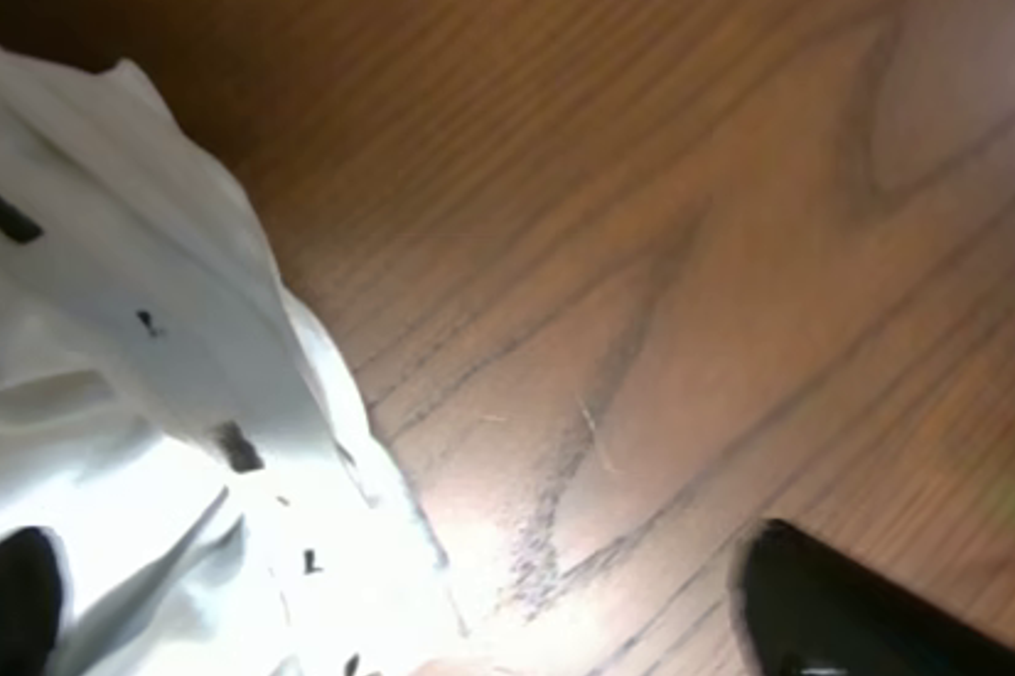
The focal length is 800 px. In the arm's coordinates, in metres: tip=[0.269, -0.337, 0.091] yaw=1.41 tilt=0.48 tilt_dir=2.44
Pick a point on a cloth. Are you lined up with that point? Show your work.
Cloth: at (23, 247)
Where the gripper would land: (291, 405)
Error right in the image ~ -0.054 m
Error up in the image ~ 0.037 m
Image right, in the arm's axes = (cos(yaw), sin(yaw)) = (cos(1.41), sin(1.41)) = (0.160, 0.987)
Image up, in the arm's axes = (-sin(yaw), cos(yaw)) = (-0.987, 0.160)
Move = error right * image right + error up * image up = -0.054 * (0.160, 0.987) + 0.037 * (-0.987, 0.160) = (-0.045, -0.047) m
Target = tip + move = (0.269, -0.337) + (-0.045, -0.047) = (0.224, -0.384) m
Length of the move = sqrt((-0.045)**2 + (-0.047)**2) = 0.065 m
Lined up (within 0.02 m)? 0.065 >= 0.02, so no
